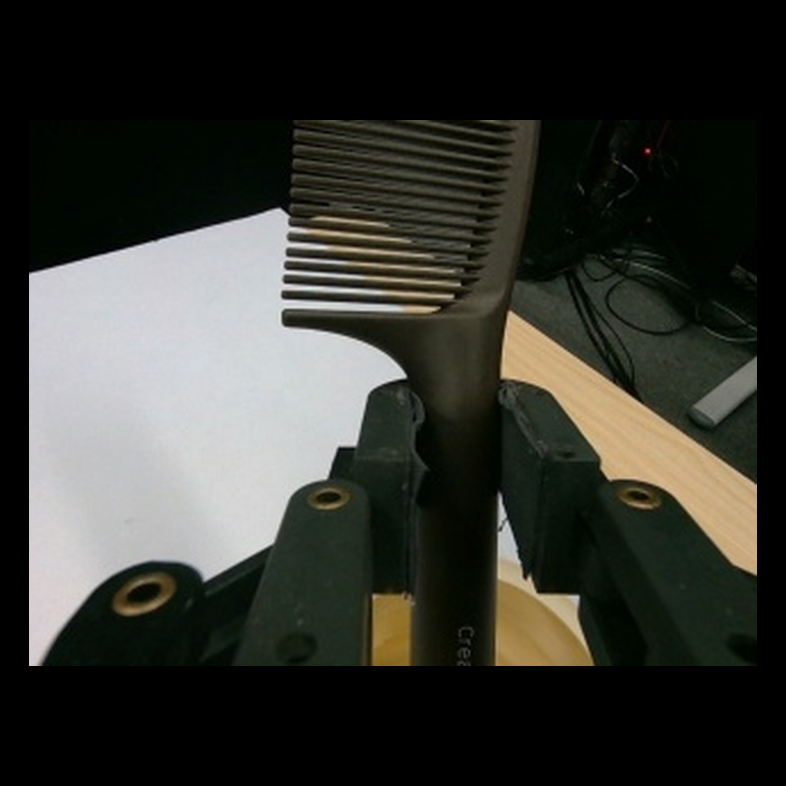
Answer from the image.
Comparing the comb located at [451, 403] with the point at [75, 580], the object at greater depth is the point at [75, 580].
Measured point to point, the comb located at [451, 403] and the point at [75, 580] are 24 cm apart.
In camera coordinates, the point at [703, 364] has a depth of 133 cm.
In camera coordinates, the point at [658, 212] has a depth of 157 cm.
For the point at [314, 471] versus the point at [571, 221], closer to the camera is the point at [314, 471].
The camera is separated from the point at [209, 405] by 31 cm.
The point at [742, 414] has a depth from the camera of 121 cm.
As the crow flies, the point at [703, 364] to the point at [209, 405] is 141 cm.
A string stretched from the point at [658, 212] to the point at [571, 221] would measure 30 cm.
